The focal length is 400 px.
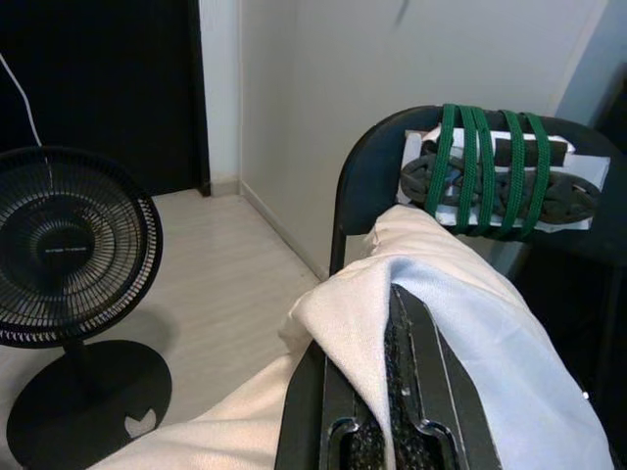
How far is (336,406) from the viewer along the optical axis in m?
0.068

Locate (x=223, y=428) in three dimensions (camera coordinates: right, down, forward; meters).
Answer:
(-0.027, 0.055, 0.112)

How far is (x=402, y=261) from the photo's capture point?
10.8cm

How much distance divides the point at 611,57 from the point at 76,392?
4.052 feet

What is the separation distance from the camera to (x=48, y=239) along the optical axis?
0.662 metres

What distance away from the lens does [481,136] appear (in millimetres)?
527

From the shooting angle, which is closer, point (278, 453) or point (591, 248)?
point (278, 453)

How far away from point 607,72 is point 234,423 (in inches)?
29.30

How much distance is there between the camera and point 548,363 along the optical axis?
0.119 metres

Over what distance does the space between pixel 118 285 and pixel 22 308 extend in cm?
15.5

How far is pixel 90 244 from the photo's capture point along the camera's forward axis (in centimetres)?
71.1

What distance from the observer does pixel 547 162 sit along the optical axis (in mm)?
517

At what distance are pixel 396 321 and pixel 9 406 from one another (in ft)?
3.774

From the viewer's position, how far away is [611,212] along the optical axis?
0.551m

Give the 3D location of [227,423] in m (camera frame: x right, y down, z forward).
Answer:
(-0.026, 0.055, 0.114)

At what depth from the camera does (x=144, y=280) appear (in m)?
0.784

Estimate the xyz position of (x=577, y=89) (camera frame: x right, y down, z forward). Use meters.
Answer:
(0.386, -0.215, 0.587)

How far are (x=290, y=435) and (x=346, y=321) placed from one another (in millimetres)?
25

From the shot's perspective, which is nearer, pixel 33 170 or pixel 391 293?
pixel 391 293

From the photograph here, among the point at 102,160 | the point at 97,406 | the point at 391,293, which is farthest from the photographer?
the point at 97,406

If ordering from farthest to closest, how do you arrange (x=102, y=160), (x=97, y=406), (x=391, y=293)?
(x=97, y=406)
(x=102, y=160)
(x=391, y=293)

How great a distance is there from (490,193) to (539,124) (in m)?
0.122

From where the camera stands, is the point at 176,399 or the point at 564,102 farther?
the point at 176,399
